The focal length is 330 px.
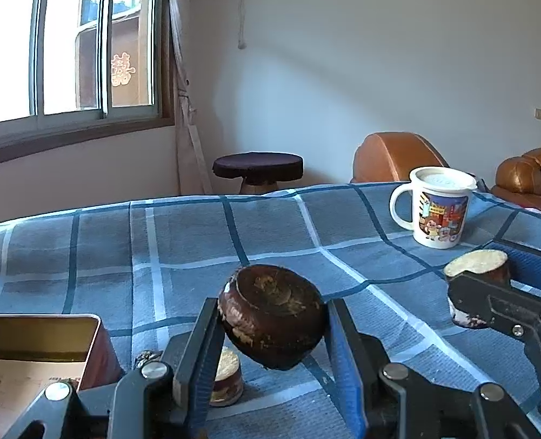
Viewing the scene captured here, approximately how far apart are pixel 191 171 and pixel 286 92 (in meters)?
0.96

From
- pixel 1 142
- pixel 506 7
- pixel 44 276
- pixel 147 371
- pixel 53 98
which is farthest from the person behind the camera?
pixel 506 7

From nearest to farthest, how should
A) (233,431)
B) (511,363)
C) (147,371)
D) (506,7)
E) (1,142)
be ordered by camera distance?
(147,371), (233,431), (511,363), (1,142), (506,7)

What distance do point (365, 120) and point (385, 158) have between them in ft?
3.71

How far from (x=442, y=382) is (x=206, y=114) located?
104.97 inches

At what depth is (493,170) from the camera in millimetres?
2276

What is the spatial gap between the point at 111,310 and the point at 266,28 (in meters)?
2.54

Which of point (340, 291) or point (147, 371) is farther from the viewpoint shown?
point (340, 291)

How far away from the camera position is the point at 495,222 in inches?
16.36

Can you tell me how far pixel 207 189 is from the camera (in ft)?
8.31

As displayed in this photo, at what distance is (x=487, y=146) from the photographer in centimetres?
222.6

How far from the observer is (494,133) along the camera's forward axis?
217.8cm

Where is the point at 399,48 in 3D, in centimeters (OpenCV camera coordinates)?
(96.9, -129.4, 213.6)

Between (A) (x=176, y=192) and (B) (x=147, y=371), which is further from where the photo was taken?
(A) (x=176, y=192)

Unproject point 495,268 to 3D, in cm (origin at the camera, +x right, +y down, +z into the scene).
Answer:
(9.7, 2.1, 11.8)

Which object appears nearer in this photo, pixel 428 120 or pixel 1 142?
pixel 1 142

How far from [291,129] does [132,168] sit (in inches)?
49.02

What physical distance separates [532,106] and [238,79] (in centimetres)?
248.1

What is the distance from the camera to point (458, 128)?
223.9 cm

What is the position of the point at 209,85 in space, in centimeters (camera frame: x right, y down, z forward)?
(-49.0, -108.9, 250.8)

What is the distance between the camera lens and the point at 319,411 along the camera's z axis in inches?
7.32

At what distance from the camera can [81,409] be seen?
6.2 centimetres

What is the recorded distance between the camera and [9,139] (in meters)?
1.00
